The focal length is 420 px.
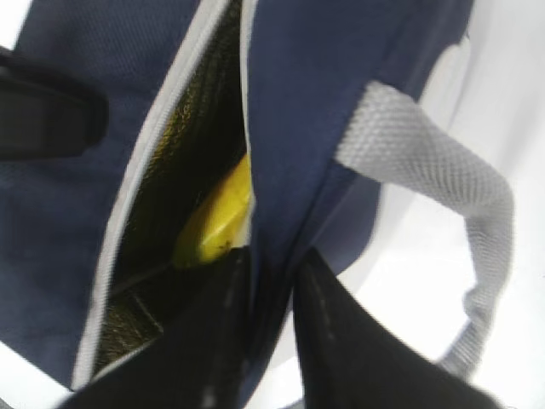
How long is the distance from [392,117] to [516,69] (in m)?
0.251

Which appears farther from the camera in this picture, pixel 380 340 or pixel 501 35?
pixel 501 35

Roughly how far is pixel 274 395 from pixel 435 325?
14.2cm

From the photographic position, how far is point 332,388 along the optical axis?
6.3 cm

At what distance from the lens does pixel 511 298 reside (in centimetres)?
29.3

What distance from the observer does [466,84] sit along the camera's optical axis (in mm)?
305

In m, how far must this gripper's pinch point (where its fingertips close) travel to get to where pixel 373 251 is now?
0.218

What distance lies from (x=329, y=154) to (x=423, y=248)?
9.25 inches

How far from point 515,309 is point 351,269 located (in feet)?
0.376

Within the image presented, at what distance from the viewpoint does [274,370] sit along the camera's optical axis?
1.140ft

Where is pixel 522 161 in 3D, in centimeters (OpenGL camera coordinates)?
(17.3, 1.9, -29.4)

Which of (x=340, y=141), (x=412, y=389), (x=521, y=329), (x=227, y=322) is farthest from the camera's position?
(x=521, y=329)

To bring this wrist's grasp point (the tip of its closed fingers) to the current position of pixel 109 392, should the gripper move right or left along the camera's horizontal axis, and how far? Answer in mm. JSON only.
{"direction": "left", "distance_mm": 22}

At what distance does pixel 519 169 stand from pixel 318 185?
24.8cm

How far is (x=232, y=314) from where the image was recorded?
0.278ft

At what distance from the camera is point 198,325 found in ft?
0.262

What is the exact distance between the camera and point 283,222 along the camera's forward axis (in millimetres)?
107

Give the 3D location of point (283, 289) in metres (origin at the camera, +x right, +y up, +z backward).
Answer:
(0.002, -0.026, -0.107)

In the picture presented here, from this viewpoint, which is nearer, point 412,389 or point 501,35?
point 412,389

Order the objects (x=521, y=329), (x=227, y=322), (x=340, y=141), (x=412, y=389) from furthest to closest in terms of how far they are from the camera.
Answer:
(x=521, y=329) > (x=340, y=141) > (x=227, y=322) > (x=412, y=389)

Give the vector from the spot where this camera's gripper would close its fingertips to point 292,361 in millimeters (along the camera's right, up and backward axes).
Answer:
(16, -116, -223)

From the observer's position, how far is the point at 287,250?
107 mm

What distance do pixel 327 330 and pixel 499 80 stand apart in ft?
0.946

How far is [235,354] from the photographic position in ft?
0.289

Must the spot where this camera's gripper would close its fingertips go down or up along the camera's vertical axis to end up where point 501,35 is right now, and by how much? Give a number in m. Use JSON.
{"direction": "up", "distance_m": 0.135}

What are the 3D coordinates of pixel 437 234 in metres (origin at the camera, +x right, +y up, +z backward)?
(0.120, -0.034, -0.309)

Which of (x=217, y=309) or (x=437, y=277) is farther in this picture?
(x=437, y=277)
